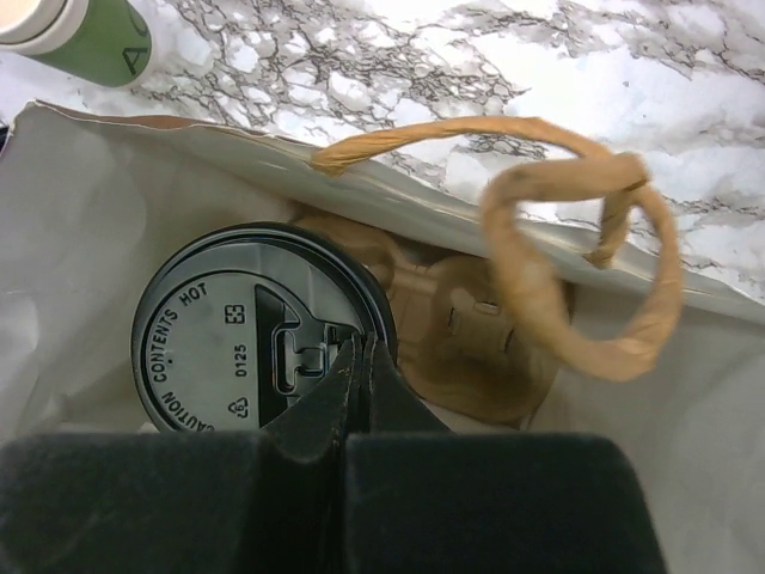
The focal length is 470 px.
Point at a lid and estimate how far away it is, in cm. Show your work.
Position in the image: (240, 336)
Edges: (138, 389), (349, 259)
Size in the image = √((349 - 138)² + (389 - 259)²) = 248 px
Real size ≈ 8.3 cm
Distance from the camera = focal length · real size / size in the image = 470 · 8.3 / 248 = 15.7 cm
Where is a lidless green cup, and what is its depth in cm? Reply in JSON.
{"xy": [102, 41], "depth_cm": 31.8}
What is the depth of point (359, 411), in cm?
9.1
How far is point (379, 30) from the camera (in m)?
0.370
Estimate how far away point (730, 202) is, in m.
0.355
